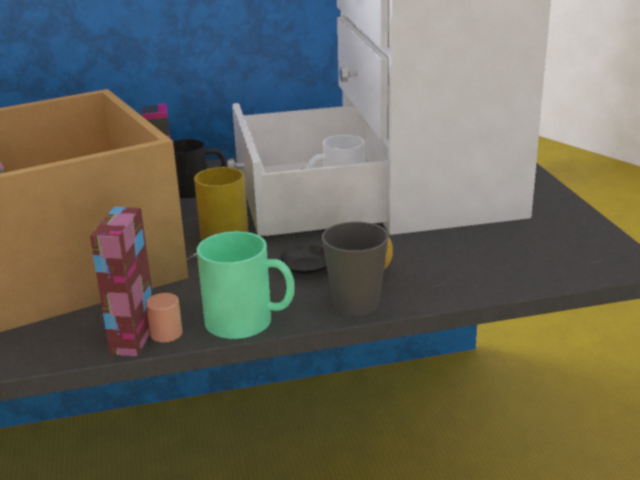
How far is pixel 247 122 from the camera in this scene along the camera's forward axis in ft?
5.20

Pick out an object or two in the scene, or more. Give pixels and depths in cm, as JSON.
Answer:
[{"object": "cup", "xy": [355, 267], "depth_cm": 112.3}, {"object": "mug", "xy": [221, 201], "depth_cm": 132.3}]

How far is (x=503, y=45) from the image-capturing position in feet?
4.21

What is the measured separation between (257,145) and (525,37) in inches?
21.84

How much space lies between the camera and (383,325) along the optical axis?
1157 mm

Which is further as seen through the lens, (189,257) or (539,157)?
(539,157)

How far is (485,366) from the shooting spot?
207.5 cm

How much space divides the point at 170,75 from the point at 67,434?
84.1 centimetres

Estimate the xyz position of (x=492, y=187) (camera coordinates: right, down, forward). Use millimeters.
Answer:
(284, -86, 1389)

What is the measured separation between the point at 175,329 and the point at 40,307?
0.676ft

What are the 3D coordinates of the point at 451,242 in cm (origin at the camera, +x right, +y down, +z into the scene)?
(21.2, 0.4, 135.9)

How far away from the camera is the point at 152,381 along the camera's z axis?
1960mm

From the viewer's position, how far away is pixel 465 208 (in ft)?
4.58

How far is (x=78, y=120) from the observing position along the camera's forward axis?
1.40 metres

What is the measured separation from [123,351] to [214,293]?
140 millimetres

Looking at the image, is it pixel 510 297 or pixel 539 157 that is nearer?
pixel 510 297

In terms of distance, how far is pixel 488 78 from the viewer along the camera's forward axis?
1301 millimetres

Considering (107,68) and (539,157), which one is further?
(539,157)
